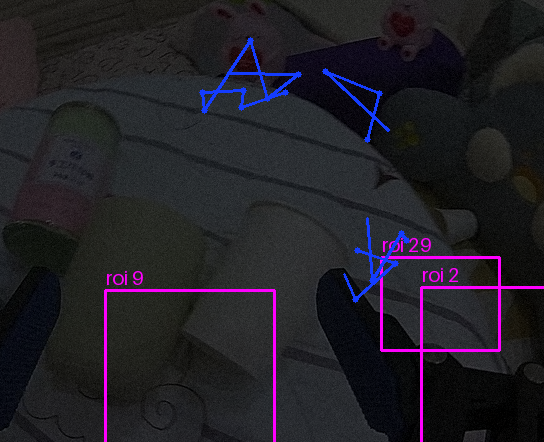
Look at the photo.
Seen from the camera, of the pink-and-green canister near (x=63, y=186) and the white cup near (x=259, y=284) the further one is the pink-and-green canister.
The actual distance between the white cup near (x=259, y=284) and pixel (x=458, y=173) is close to 60.0 cm.
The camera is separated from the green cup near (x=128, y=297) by 19.3 cm.
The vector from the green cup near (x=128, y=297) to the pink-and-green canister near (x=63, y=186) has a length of 10.3 cm.
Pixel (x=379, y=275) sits 27.2 cm from the camera.
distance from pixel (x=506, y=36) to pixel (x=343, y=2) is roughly 65.8 cm
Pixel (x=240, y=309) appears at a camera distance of 20.1 cm.
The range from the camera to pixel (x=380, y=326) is 9.5 cm.
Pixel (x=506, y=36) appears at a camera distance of 66.9 cm.
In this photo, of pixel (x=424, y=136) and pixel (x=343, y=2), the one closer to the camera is pixel (x=424, y=136).
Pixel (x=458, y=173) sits 68.1 cm from the camera.
